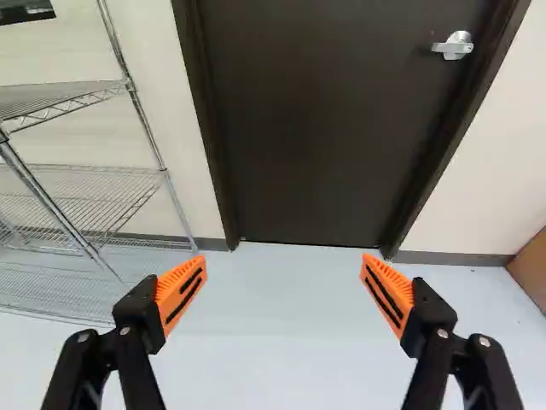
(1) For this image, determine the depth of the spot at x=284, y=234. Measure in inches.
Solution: 48.8 in.
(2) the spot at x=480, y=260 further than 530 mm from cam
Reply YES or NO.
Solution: YES.
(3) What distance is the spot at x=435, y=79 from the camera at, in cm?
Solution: 69.1 cm.
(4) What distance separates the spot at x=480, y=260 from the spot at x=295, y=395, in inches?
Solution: 49.3 in.
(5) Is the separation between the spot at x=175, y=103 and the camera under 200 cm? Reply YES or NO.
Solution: YES.
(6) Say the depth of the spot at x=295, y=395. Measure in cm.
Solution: 71.9 cm.
